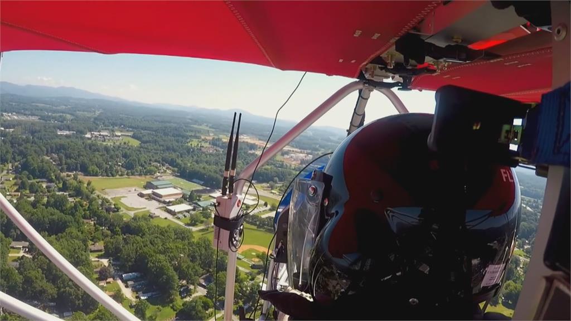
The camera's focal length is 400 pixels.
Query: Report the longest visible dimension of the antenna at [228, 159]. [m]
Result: 0.213
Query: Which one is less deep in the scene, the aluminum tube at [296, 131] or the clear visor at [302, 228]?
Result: clear visor
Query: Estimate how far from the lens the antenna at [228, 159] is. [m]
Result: 1.004
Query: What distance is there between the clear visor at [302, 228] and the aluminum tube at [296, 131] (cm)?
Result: 46.7
